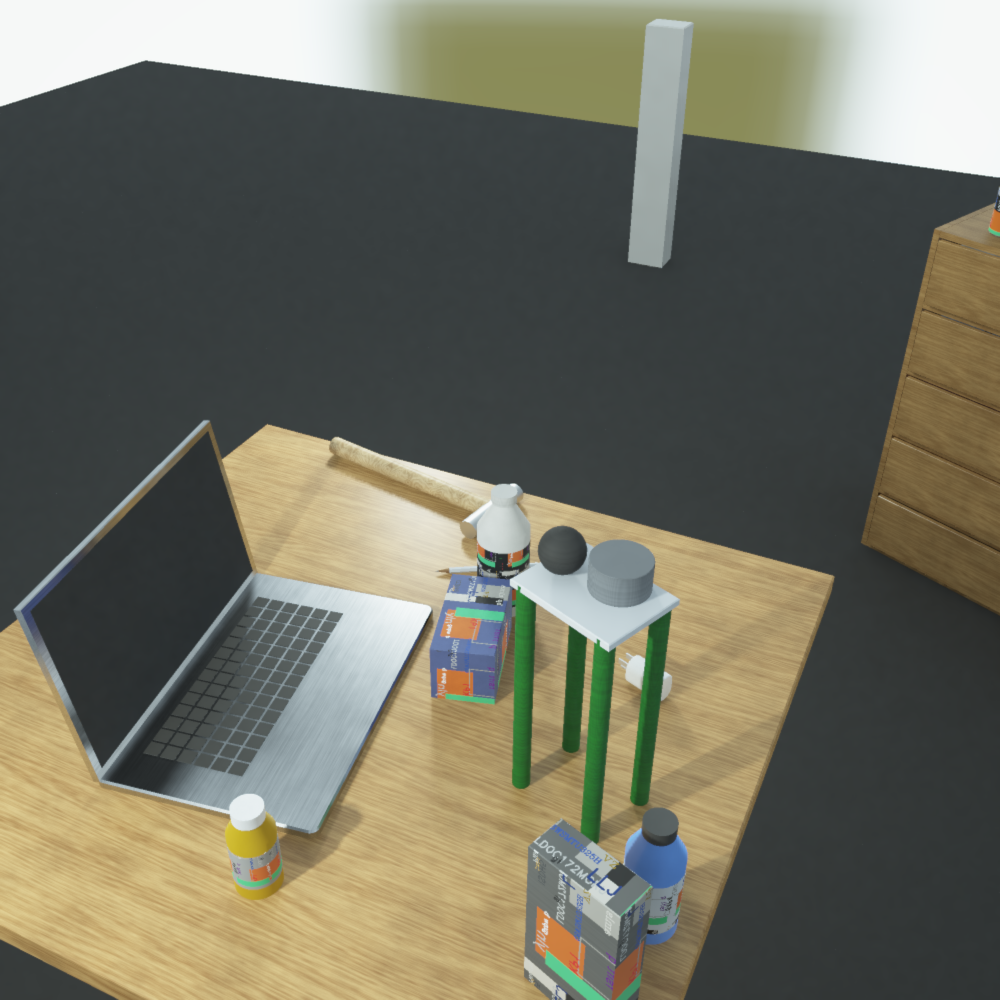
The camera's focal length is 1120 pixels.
the camera and the ball at (562, 550) more than 200 cm apart? Write 1 for yes and 0 for no. 0
Is the bottle at (659, 869) more in the foreground than the laptop at (212, 655)? Write 1 for yes and 0 for no. 1
What's the depth to the box at (583, 919)? In centimetres, please. Reply in plain English. About 85 cm from the camera.
Give the 3D distance separating the spot at pixel (99, 215) and the laptop at (212, 655). In centimetres, please. Reply in plain English. approx 370 cm
How far from the camera would you say the spot at pixel (515, 667) is? In centimetres, please. Reply in plain English. Somewhere near 104 cm.
Quick one: the spot at pixel (620, 713) or the spot at pixel (99, 215), which is farther out from the camera? Reply in plain English. The spot at pixel (99, 215) is farther.
Please tell me whether the spot at pixel (883, 523) or the spot at pixel (247, 754) is farther from the camera. Reply in plain English. The spot at pixel (883, 523) is further.
